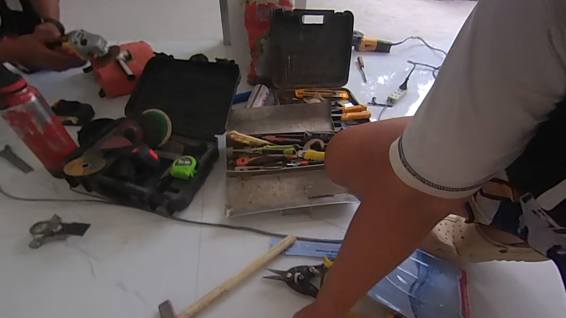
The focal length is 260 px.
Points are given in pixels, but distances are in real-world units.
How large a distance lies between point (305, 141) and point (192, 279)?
48.6cm

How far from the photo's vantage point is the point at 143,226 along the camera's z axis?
0.644 meters

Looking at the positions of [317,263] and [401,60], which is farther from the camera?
[401,60]

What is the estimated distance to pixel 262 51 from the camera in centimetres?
104.4

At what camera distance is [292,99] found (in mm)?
1019

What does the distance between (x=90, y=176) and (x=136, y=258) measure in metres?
0.271

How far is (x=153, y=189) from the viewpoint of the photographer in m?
0.666

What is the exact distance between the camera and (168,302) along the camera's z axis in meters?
0.512

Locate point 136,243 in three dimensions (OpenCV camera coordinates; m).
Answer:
(-0.347, 0.200, 0.603)

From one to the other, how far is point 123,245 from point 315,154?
21.12 inches

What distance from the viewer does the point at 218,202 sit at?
0.712 m

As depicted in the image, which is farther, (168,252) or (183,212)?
(183,212)

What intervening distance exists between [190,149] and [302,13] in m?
0.650

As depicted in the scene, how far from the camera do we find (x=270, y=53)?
100.7 centimetres

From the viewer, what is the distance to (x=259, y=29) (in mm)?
1031

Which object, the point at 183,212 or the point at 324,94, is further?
the point at 324,94

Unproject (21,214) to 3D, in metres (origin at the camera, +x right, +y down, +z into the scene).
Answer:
(-0.663, 0.140, 0.647)

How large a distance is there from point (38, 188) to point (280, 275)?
0.690 metres

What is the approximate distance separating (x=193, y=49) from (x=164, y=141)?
3.038 ft

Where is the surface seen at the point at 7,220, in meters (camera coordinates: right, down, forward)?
(-0.684, 0.153, 0.633)

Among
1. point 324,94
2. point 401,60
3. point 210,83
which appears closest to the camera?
point 210,83

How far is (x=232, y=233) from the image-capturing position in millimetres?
645

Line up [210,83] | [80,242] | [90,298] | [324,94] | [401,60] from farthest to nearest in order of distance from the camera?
1. [401,60]
2. [324,94]
3. [210,83]
4. [80,242]
5. [90,298]
